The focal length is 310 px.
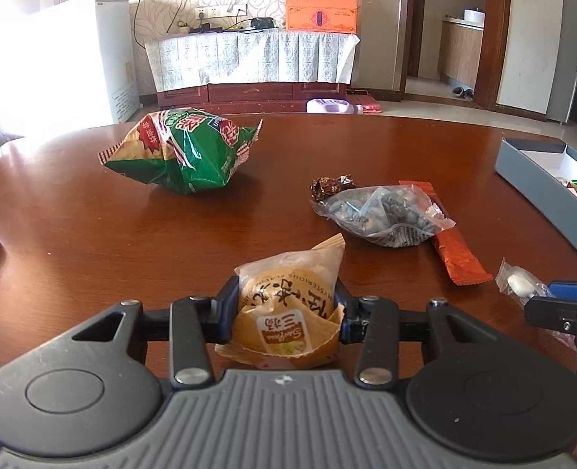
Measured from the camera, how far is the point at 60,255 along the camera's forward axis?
0.202 meters

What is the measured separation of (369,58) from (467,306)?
2.276 meters

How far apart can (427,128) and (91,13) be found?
1755 mm

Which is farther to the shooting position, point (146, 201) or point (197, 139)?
point (146, 201)

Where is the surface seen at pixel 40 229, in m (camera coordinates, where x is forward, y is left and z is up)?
(0.226, 0.236, -0.002)

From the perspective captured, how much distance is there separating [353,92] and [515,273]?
86.20 inches

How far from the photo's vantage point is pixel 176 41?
1.467 m

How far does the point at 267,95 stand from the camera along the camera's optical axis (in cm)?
176.2

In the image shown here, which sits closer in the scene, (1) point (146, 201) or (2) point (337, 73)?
(1) point (146, 201)

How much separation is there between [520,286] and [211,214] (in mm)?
238

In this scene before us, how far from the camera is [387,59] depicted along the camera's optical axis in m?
1.963

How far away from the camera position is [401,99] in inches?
85.02

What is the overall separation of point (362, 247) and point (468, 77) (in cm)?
342.5

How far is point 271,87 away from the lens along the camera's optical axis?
172.0 centimetres

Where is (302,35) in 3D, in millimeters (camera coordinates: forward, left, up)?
(1492, -80, 1115)

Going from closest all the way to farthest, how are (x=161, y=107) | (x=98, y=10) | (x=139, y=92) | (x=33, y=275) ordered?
(x=33, y=275)
(x=98, y=10)
(x=161, y=107)
(x=139, y=92)

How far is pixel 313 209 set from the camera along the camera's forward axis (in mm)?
251

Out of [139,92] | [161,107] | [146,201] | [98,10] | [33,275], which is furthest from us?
[139,92]

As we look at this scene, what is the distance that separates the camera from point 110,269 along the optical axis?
0.196m

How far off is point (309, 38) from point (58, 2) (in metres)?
2.051

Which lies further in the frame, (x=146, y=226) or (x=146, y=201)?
(x=146, y=201)

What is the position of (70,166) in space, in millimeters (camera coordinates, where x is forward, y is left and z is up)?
(322, 282, 81)

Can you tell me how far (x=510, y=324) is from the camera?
0.514ft
